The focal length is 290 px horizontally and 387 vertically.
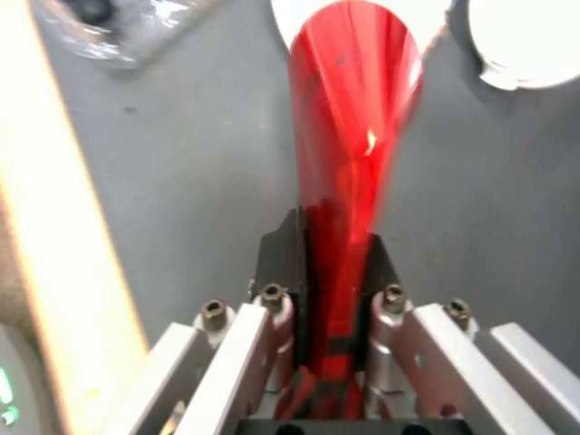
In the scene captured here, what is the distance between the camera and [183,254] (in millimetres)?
134

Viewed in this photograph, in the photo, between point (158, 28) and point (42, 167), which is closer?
point (42, 167)

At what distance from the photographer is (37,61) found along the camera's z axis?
15.3cm

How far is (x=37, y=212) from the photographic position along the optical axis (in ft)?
0.427

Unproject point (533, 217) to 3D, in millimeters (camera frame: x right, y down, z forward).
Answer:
(141, -1, 169)

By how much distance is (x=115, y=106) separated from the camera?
15.2 centimetres

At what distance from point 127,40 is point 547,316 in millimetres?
250

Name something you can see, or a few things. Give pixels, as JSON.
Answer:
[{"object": "crushed red can", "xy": [354, 121]}]

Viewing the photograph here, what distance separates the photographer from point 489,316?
146 millimetres

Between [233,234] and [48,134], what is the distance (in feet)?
0.323

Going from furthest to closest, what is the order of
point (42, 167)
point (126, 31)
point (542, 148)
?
1. point (542, 148)
2. point (126, 31)
3. point (42, 167)

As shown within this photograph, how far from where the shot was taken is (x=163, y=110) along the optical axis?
0.155 m

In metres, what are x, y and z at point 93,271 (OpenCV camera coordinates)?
(-0.085, 0.017, 0.126)

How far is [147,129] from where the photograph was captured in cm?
15.1

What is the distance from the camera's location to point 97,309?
0.122 m

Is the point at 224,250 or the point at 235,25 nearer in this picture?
the point at 224,250

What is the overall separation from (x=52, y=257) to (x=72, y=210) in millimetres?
17

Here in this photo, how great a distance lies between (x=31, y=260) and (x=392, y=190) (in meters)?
0.172
